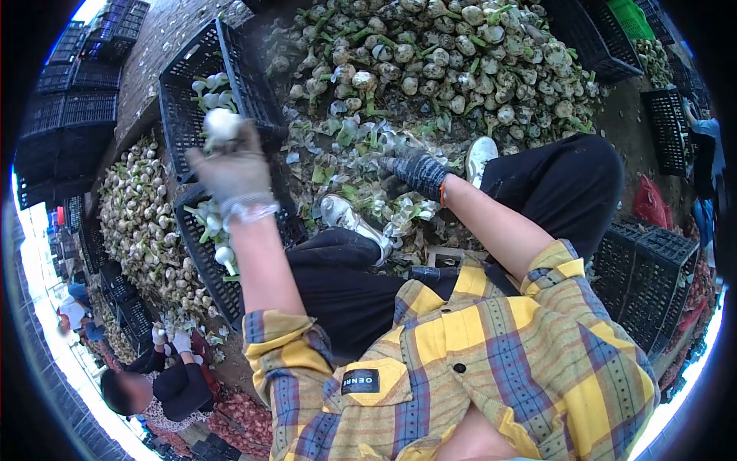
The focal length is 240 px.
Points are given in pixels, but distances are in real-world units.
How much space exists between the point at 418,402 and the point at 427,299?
0.181 m

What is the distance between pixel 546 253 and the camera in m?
0.234

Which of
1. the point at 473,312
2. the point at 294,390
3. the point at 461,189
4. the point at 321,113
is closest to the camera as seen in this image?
the point at 294,390

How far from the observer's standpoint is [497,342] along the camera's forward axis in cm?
19.1

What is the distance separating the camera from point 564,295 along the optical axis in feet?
0.596

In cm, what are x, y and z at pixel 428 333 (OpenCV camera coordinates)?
(6.6, 12.1, 24.8)

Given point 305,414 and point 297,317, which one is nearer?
point 305,414

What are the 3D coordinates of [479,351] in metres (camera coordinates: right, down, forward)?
(0.107, 0.121, 0.192)

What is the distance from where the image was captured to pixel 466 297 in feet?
1.059

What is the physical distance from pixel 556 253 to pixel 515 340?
0.124 m

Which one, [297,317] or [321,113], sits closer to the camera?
[297,317]

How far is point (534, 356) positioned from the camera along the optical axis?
154 millimetres

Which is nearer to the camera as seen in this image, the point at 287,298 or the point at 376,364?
the point at 376,364

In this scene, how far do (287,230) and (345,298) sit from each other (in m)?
0.363

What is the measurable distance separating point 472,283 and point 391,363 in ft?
0.612

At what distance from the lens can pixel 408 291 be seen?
37.9cm

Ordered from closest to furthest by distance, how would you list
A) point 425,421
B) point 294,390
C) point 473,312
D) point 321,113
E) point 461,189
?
point 425,421 < point 294,390 < point 473,312 < point 461,189 < point 321,113

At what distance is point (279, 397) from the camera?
19.7 centimetres

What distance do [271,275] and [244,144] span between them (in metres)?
0.188

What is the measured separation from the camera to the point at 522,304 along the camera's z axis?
0.211m

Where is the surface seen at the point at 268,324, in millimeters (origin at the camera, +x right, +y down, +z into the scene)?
(-116, 110, 235)

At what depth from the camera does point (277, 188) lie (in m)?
0.650

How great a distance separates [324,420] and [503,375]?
7.02 inches
